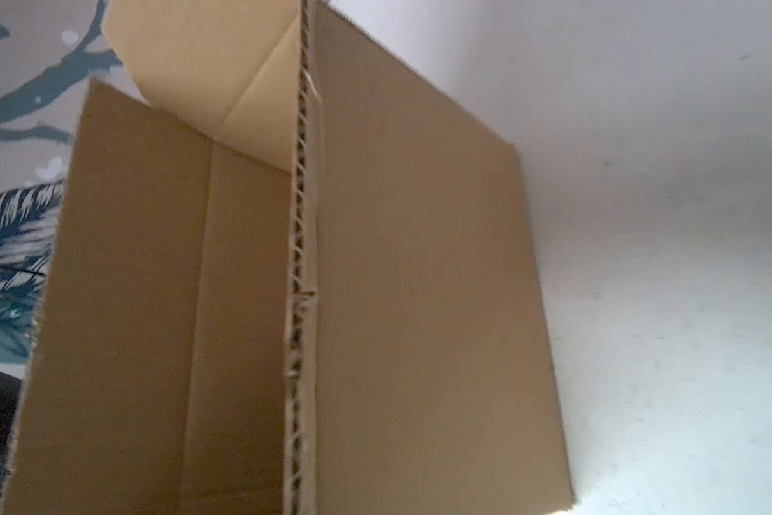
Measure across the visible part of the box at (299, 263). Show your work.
Real span ≈ 25.9 cm
Edge pixels: (42, 303), (529, 229)
Span in the image = sqrt((529 - 42)^2 + (303 - 229)^2) = 493 px
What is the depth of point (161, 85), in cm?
22.9
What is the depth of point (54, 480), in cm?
18.4
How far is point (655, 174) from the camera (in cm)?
24.6
